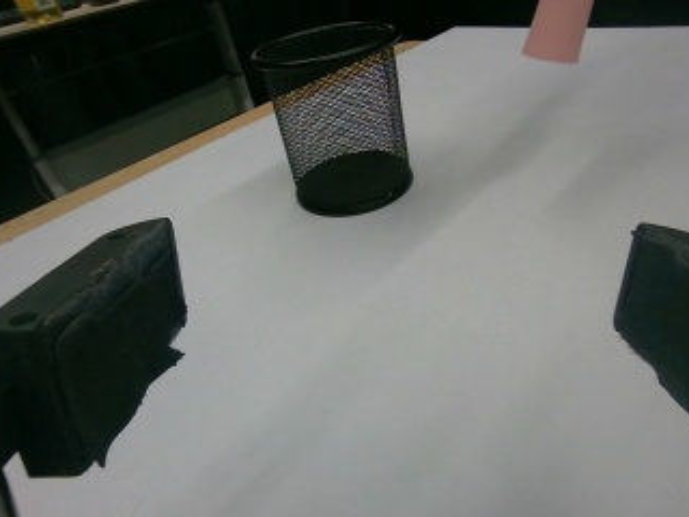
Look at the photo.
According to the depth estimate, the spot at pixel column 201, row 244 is 12.2 inches from the camera.
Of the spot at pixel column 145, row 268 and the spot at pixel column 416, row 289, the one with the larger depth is the spot at pixel column 416, row 289.
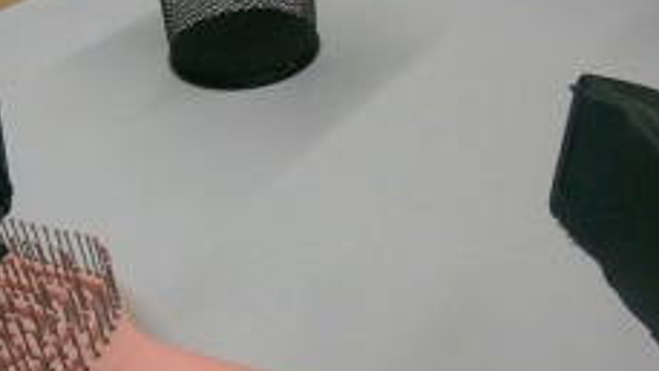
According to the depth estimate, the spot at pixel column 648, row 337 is 7.8 inches from the camera.
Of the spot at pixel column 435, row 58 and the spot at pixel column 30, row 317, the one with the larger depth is the spot at pixel column 435, row 58.
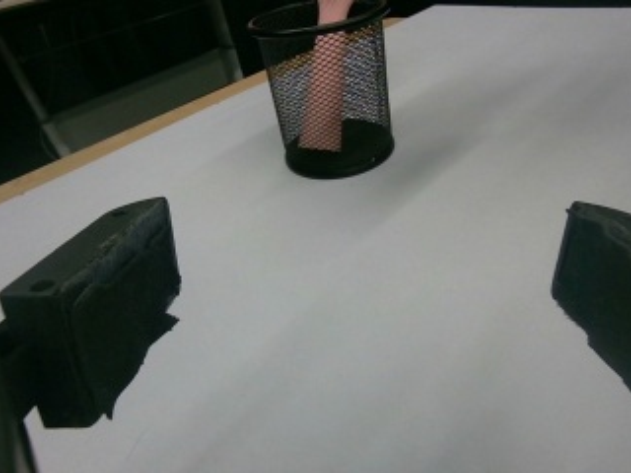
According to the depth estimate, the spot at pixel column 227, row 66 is 71.3 inches from the camera.
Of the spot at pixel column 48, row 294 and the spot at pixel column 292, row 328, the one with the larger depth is the spot at pixel column 292, row 328.
